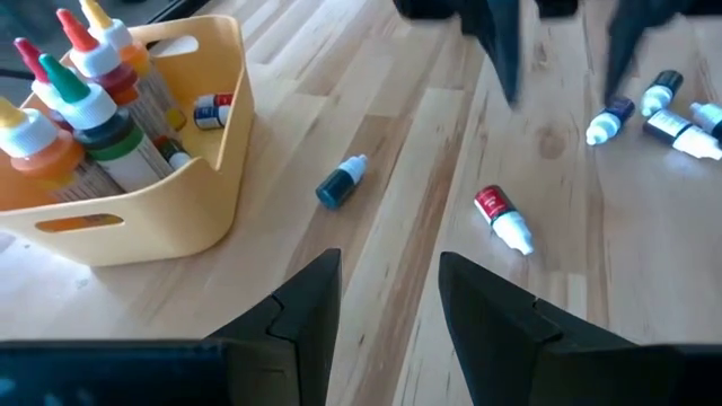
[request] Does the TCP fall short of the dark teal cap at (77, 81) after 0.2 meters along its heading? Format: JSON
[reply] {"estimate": false}
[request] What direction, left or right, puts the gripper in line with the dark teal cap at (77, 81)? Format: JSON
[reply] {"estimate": "left"}
